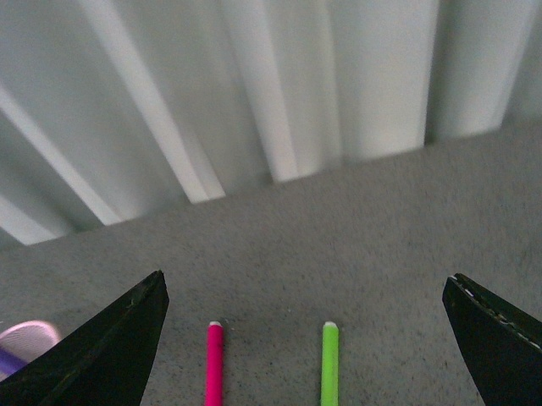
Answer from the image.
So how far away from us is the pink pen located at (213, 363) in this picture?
approx. 33.7 centimetres

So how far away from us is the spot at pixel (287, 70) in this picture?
approx. 41.1 centimetres

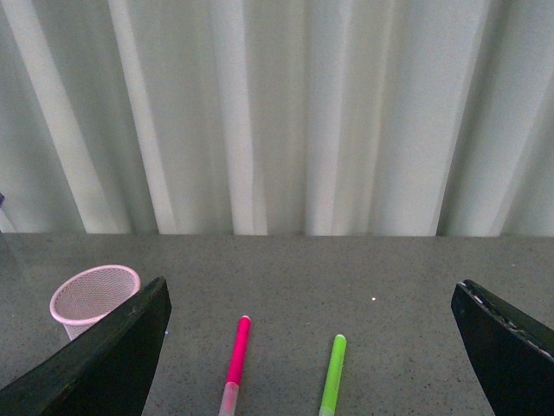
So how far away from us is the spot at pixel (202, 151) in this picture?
approx. 63.2 centimetres

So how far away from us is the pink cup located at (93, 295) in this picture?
approx. 41.6 centimetres

